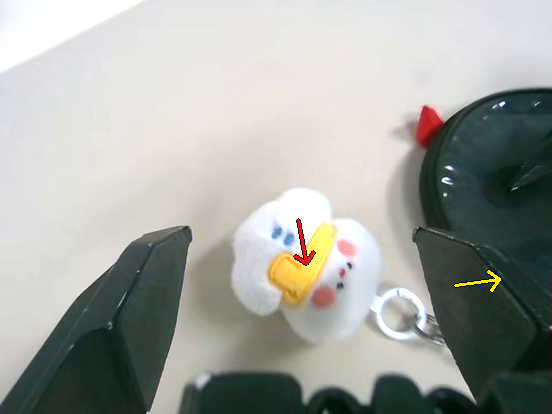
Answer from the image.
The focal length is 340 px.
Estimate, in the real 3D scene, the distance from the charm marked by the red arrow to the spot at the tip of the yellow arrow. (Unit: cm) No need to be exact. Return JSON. {"answer_cm": 7}
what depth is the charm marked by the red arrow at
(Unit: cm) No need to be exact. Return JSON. {"answer_cm": 13}
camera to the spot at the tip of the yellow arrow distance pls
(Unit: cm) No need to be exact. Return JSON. {"answer_cm": 7}
